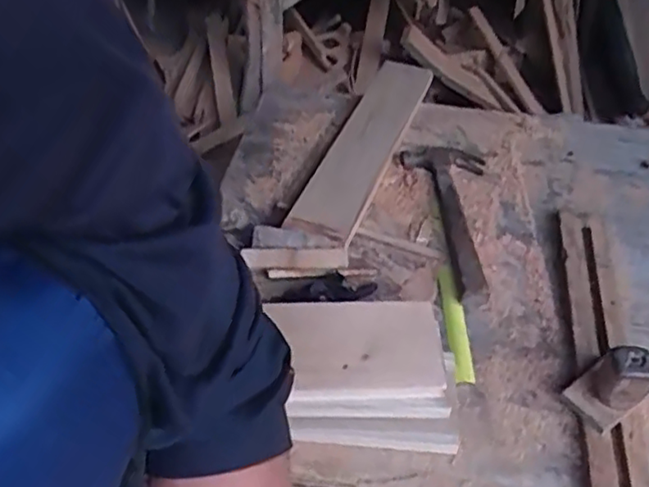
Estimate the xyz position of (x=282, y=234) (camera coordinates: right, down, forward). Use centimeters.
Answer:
(-5.0, -1.1, 78.6)

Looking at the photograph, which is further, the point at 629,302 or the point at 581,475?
the point at 629,302

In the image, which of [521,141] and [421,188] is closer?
[421,188]

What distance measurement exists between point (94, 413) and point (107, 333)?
2.8 centimetres

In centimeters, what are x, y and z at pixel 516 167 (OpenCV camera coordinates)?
(27.6, -10.9, 93.6)

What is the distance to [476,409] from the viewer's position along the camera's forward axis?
64.5 centimetres

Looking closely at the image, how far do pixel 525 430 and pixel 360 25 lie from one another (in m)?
2.400

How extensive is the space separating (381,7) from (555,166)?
6.486 ft

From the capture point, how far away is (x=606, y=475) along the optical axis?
592mm

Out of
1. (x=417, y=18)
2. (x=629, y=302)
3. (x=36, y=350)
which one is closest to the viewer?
(x=36, y=350)

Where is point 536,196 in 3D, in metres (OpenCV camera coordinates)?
(0.296, -0.066, 0.908)

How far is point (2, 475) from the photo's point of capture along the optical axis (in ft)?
0.666

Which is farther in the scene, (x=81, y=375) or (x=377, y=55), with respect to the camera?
(x=377, y=55)

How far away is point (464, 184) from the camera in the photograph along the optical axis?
3.056 ft

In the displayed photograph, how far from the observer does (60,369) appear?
21.3cm

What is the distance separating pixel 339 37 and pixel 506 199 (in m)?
1.927

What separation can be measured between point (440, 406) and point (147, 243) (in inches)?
16.88

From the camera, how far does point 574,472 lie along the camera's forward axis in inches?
23.71

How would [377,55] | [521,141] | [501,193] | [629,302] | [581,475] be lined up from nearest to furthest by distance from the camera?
[581,475], [629,302], [501,193], [521,141], [377,55]

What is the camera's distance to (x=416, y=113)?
1.084 meters

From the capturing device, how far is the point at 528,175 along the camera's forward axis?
924 mm

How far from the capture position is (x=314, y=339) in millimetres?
634

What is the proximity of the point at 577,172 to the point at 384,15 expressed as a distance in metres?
1.995
